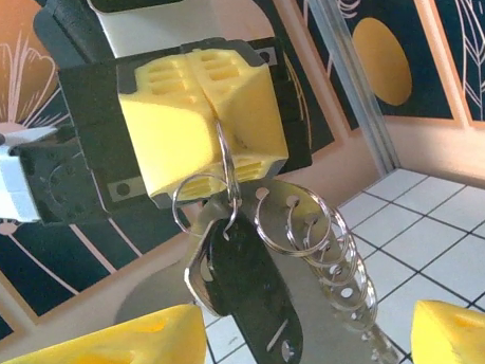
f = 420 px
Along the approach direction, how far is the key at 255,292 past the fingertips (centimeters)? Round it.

Estimated 4 cm.

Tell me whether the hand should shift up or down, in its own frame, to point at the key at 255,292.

Shift down.

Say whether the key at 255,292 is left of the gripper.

Yes

